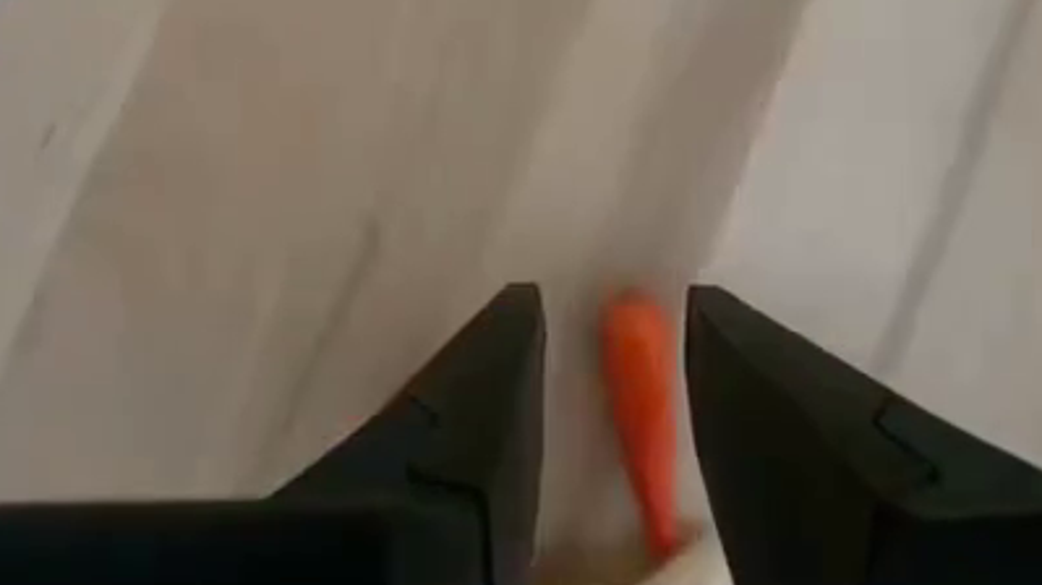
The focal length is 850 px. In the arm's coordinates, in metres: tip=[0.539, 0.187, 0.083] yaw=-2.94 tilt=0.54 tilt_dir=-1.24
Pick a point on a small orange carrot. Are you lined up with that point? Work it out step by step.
Small orange carrot: pixel (641, 408)
Where the gripper would land: (611, 324)
Error right in the picture ≈ 0.006 m
Error up in the picture ≈ -0.017 m
Picture right, in the arm's axes = (cos(yaw), sin(yaw)) = (cos(-2.94), sin(-2.94)) = (-0.980, -0.200)
Picture up, in the arm's axes = (-sin(yaw), cos(yaw)) = (0.200, -0.980)
Move = error right · picture right + error up · picture up = 0.006 · (-0.980, -0.200) + (-0.017) · (0.200, -0.980) = (-0.009, 0.015) m
New position = tip + move = (0.539, 0.187) + (-0.009, 0.015) = (0.530, 0.202) m
Distance to move = √((-0.009)² + 0.015²) = 0.017 m
Lined up (within 0.02 m)? 0.017 < 0.02, so yes
